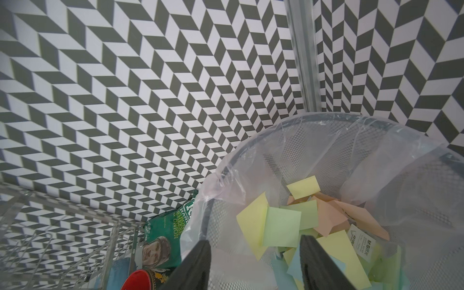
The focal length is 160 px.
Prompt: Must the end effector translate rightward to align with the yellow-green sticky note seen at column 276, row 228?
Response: Yep

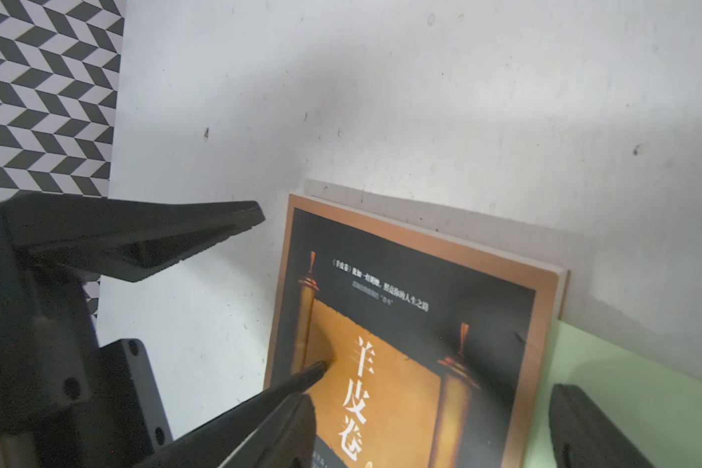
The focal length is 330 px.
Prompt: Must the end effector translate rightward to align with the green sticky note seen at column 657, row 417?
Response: Yep

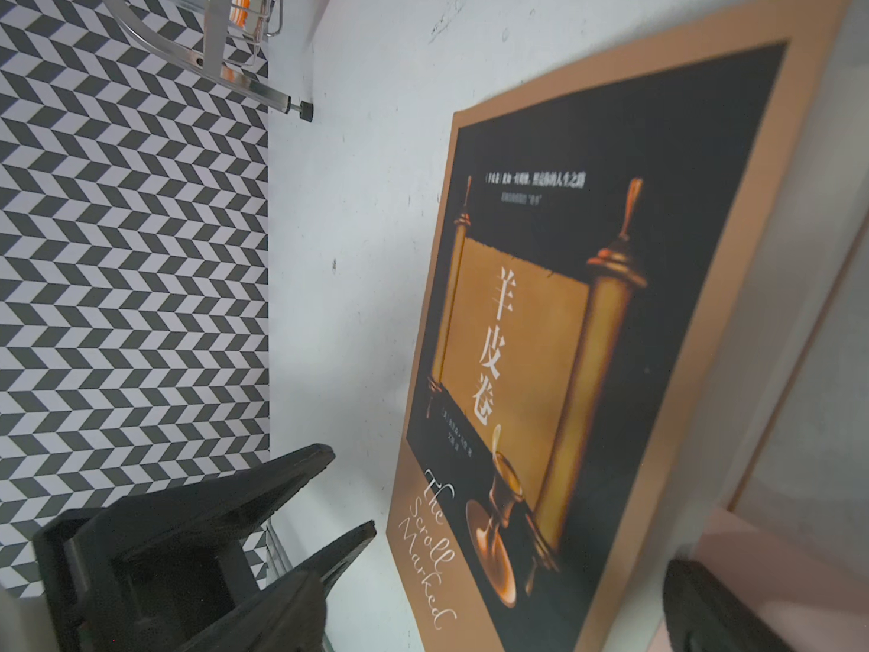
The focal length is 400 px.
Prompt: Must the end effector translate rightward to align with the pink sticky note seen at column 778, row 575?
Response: Yep

